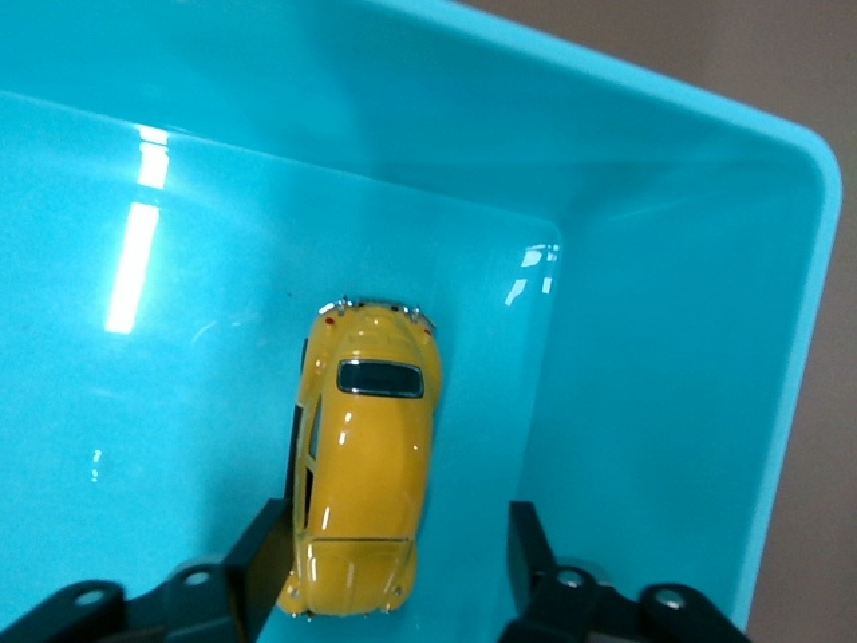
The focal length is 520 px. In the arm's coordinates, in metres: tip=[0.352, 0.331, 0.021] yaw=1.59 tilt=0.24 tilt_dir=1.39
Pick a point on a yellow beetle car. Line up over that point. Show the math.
Yellow beetle car: at (366, 462)
Spot straight below the gripper: (400, 523)
Offset right in the image ≈ -0.011 m
Offset up in the image ≈ 0.025 m
Image right, in the arm's axes = (cos(yaw), sin(yaw)) = (cos(1.59), sin(1.59)) = (-0.019, 1.000)
Image up, in the arm's axes = (-sin(yaw), cos(yaw)) = (-1.000, -0.019)
Move = offset right × image right + offset up × image up = -0.011 × (-0.019, 1.000) + 0.025 × (-1.000, -0.019) = (-0.025, -0.011) m
Goal = tip + move = (0.352, 0.331) + (-0.025, -0.011) = (0.327, 0.320) m
Distance to move = √((-0.025)² + (-0.011)²) = 0.027 m
Lined up already (within 0.02 m)? 0.027 ≥ 0.02, so no
